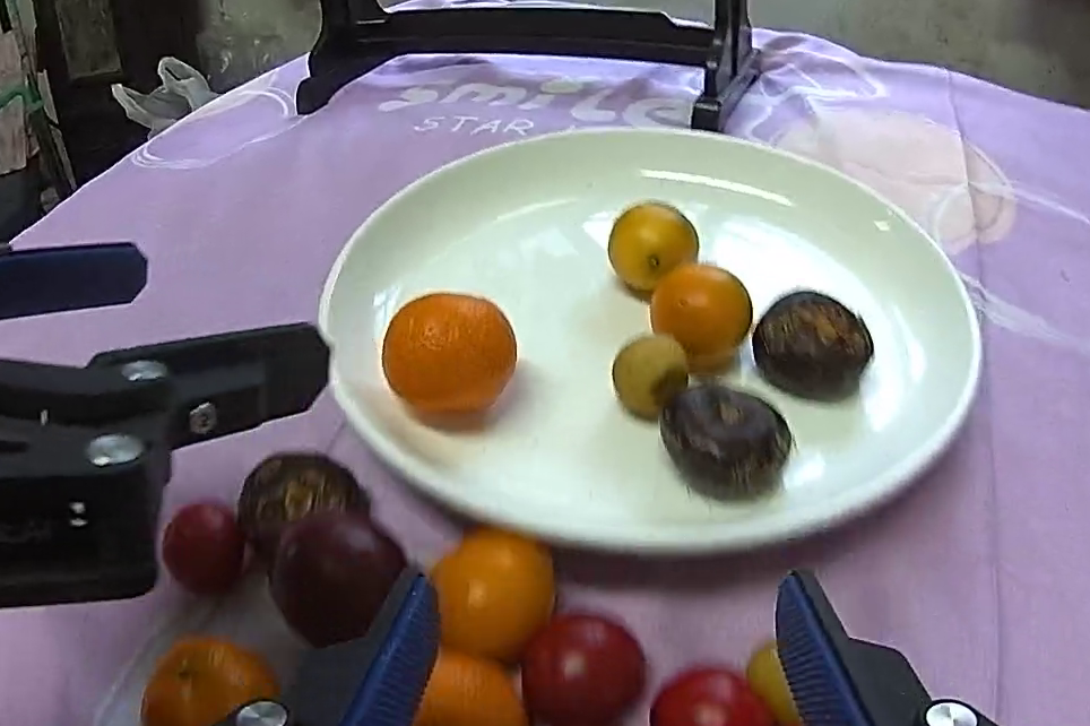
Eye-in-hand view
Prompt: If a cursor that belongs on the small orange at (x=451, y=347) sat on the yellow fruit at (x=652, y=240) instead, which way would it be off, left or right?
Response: right

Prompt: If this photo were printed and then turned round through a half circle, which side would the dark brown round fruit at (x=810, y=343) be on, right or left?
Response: left

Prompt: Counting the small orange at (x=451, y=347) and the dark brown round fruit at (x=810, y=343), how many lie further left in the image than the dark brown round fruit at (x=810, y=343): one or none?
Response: one

